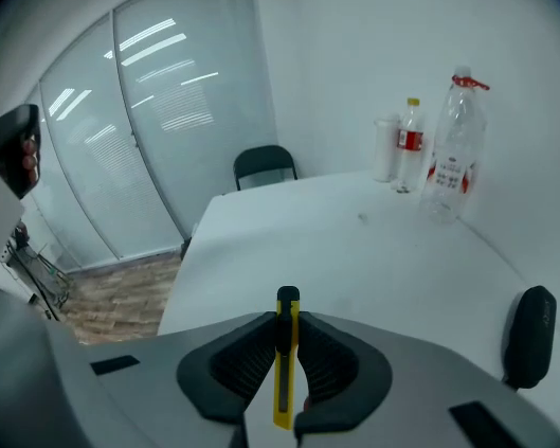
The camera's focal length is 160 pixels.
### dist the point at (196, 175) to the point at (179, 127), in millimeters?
413 millimeters

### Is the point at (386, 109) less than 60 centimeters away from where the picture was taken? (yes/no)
Yes

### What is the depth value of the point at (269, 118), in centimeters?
111 centimeters

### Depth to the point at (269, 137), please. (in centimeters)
119 centimeters

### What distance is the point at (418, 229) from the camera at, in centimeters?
25 centimeters

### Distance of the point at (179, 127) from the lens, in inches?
42 inches

